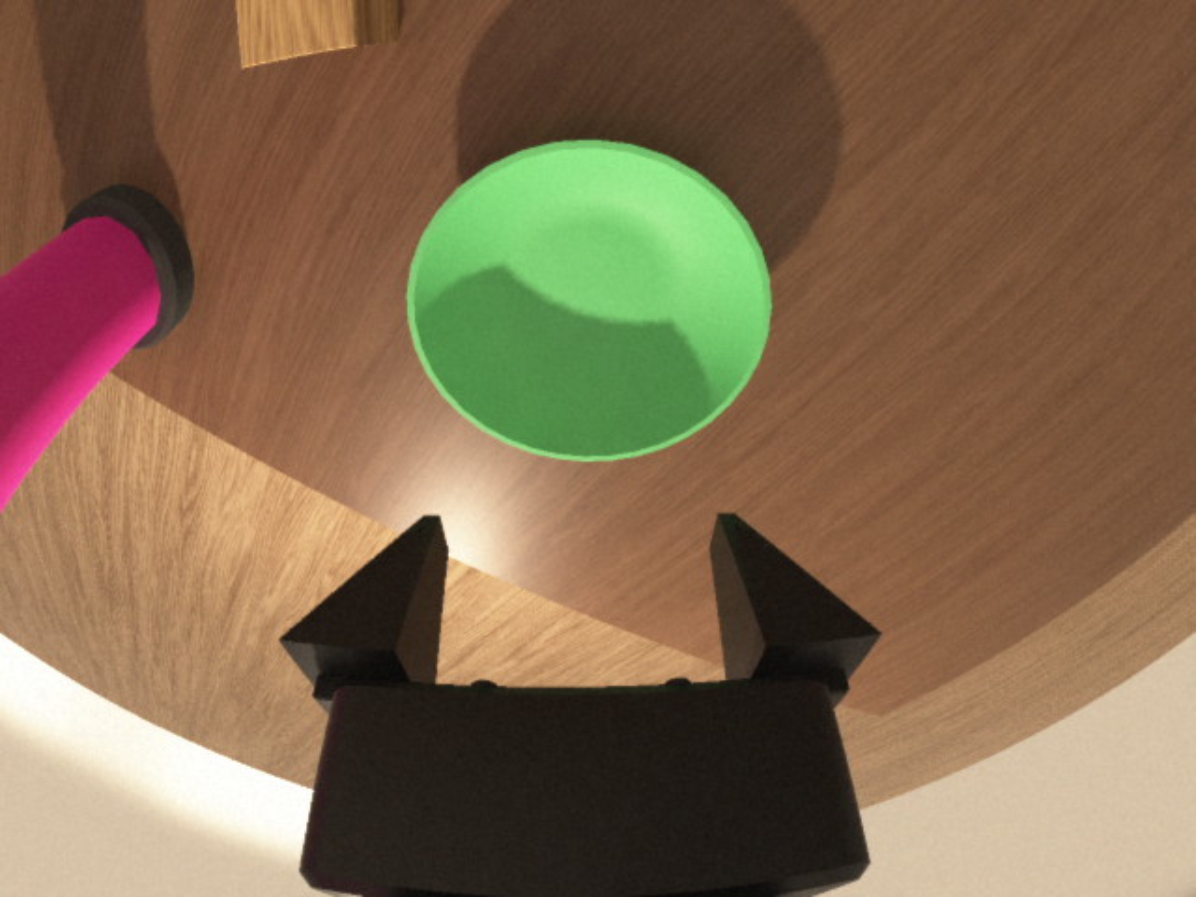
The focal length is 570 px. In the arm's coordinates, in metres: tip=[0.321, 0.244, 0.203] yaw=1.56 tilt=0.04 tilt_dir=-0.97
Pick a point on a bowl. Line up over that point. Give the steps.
Bowl: pixel (589, 301)
Where the gripper would land: (589, 289)
Offset right in the picture ≈ 0.001 m
Offset up in the picture ≈ -0.006 m
Picture right, in the arm's axes = (cos(yaw), sin(yaw)) = (cos(1.56), sin(1.56)) = (0.011, 1.000)
Picture up, in the arm's axes = (-sin(yaw), cos(yaw)) = (-1.000, 0.011)
Move = offset right × picture right + offset up × picture up = 0.001 × (0.011, 1.000) + (-0.006) × (-1.000, 0.011) = (0.006, 0.001) m
New position = tip + move = (0.321, 0.244) + (0.006, 0.001) = (0.327, 0.245) m
Distance to move = √(0.006² + 0.001²) = 0.006 m
Lined up already (within 0.02 m)? 0.006 < 0.02, so yes
